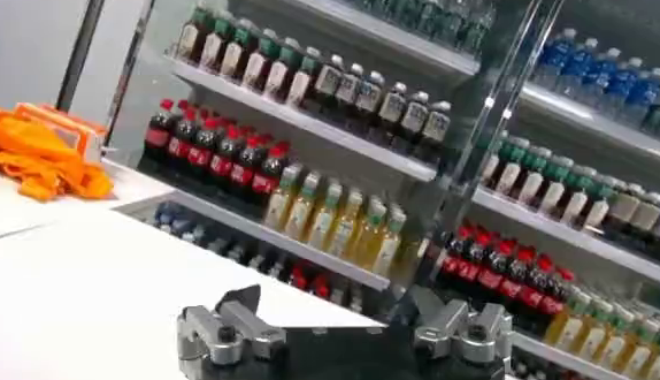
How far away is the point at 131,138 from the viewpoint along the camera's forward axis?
1.352 metres

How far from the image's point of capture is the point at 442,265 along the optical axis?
1.162 metres

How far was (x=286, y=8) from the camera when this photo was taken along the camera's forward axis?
1297mm

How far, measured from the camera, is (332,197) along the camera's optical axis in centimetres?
116.0

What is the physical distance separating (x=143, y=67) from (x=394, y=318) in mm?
1404

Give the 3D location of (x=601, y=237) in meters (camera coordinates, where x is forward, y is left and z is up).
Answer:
(1.199, -0.846, -0.149)

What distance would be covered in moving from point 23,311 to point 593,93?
1456 mm

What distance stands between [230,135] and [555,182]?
1003mm

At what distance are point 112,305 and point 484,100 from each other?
97.2cm

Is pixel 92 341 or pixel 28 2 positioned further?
pixel 28 2

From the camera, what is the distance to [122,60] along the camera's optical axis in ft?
5.606

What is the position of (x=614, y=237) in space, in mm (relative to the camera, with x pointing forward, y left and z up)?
(1212, -894, -151)

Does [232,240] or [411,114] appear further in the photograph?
[232,240]

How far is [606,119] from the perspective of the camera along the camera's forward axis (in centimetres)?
117.1

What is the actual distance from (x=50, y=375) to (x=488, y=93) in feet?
3.481

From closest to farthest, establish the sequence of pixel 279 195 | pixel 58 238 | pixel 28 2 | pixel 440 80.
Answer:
pixel 58 238 → pixel 279 195 → pixel 440 80 → pixel 28 2

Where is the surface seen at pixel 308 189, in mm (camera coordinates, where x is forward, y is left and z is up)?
(1154, 66, 1)

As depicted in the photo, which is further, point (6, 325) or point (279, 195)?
point (279, 195)

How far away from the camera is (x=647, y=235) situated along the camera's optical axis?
47.22 inches

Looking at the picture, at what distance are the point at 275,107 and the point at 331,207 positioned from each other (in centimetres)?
34.2

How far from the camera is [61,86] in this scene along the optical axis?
66.94 inches

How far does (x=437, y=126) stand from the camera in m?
1.175

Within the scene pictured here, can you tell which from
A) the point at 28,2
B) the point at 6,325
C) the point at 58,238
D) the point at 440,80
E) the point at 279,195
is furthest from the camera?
the point at 28,2
